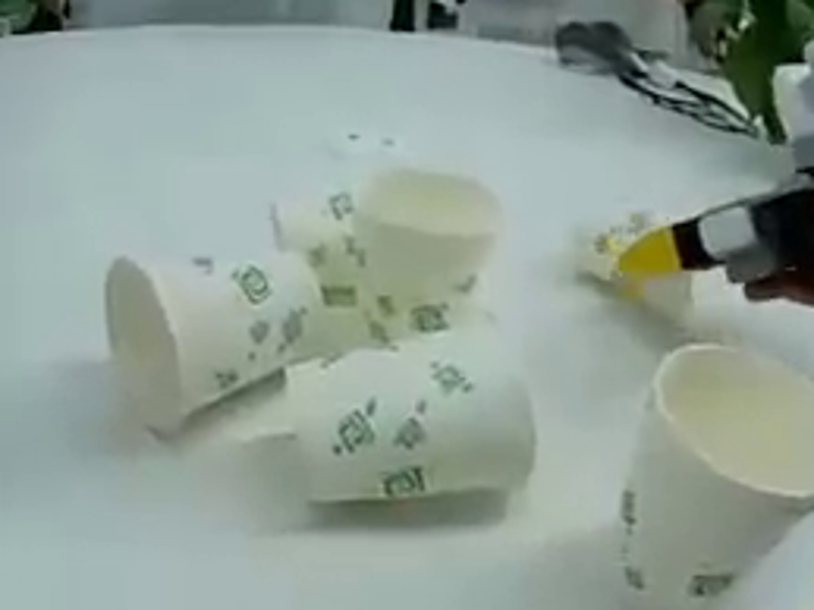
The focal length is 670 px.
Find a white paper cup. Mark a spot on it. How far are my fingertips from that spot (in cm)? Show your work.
Where the fingertips would meet: at (473, 581), depth ≈ 12.4 cm
White paper cup: at (422, 416), depth ≈ 23.2 cm
Ahead = object depth − fingertip depth = 23.2 − 12.4 = 10.8 cm
Right of the fingertips ≈ -2.0 cm
Down from the fingertips ≈ -1.8 cm
Total distance = √(ahead² + right² + down²) = √(10.8² + (-2.0)² + (-1.8)²) = 11.1 cm
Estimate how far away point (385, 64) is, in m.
0.878
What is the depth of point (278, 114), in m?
0.627
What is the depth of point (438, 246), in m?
0.311
